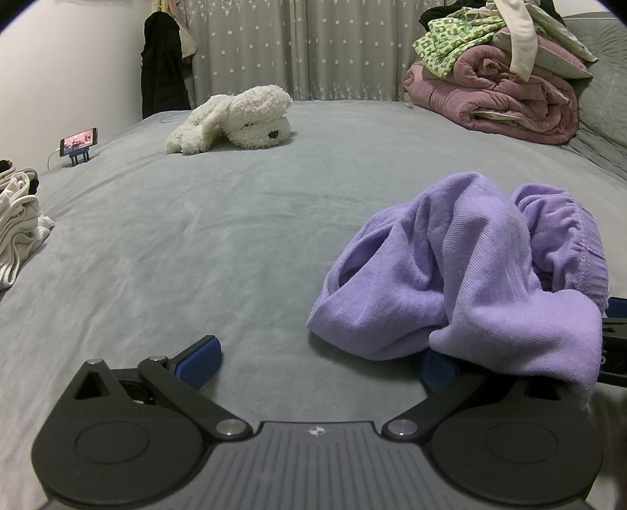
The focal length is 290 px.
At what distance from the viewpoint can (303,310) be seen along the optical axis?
6.76 inches

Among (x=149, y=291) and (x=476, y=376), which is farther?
(x=149, y=291)

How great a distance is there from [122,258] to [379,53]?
5.751 feet

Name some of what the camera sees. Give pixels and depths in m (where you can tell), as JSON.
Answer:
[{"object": "grey bed cover", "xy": [196, 255], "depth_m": 0.220}, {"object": "stand", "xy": [79, 152]}, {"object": "purple garment", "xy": [470, 274]}]

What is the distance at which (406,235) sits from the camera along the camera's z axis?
0.122m

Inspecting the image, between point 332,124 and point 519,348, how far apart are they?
2.388ft

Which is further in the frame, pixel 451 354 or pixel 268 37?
pixel 268 37

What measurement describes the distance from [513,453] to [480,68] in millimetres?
1000

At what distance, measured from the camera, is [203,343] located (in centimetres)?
12.2

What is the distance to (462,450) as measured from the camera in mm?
46

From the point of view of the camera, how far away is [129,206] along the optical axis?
318 mm

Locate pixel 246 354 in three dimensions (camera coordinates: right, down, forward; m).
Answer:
(-0.038, 0.048, 0.146)

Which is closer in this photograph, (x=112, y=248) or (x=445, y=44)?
(x=112, y=248)

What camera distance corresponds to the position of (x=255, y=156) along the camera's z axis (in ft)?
1.507

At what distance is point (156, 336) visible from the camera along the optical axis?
6.02 inches

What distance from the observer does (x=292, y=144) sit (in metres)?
0.517

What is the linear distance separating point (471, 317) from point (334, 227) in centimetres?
18.2

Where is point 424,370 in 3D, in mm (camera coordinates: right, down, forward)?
(48, 48, 118)
